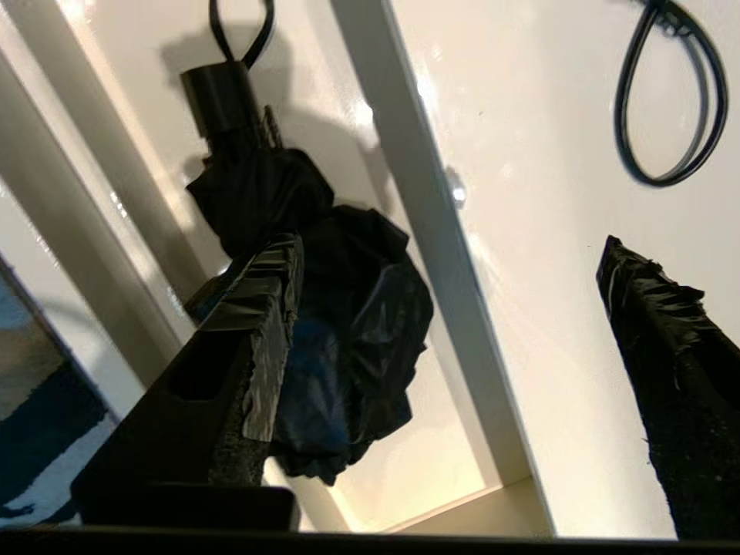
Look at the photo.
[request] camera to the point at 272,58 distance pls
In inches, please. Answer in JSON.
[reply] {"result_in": 12.1}
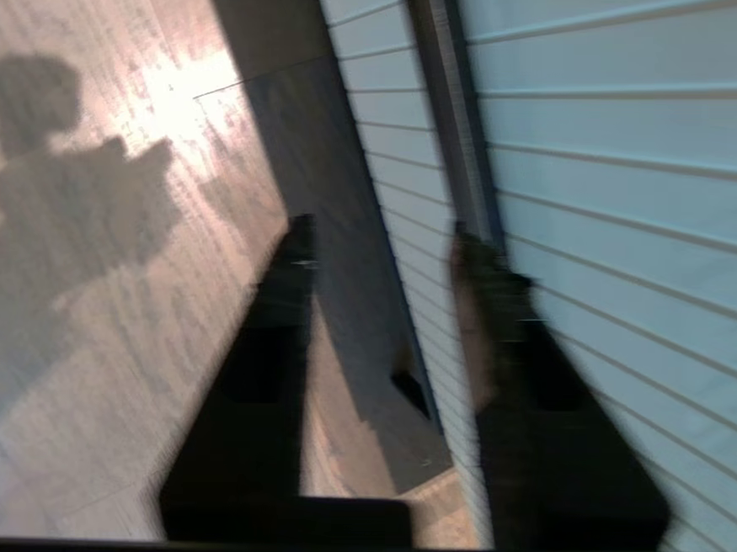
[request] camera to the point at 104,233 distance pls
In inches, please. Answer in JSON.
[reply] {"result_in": 17.0}
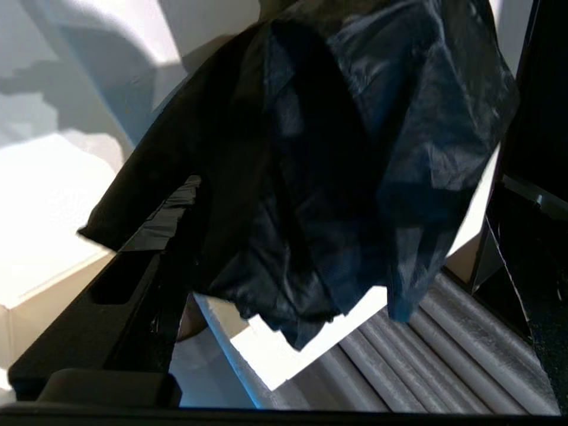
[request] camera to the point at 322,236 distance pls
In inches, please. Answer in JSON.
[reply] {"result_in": 5.5}
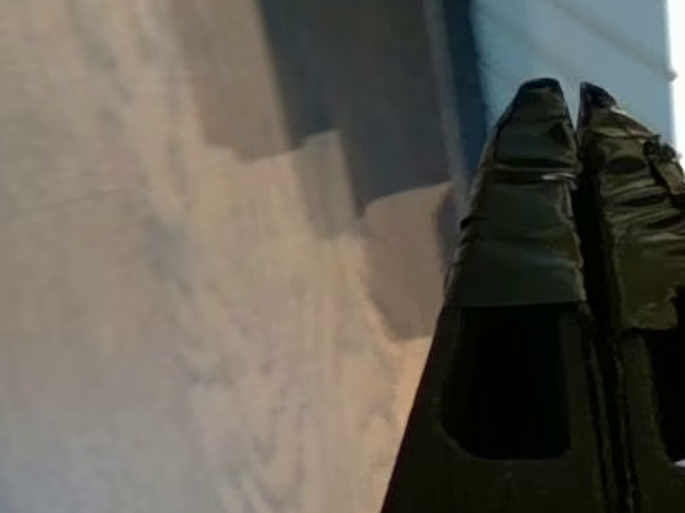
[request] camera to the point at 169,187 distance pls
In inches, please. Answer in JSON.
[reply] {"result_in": 26.6}
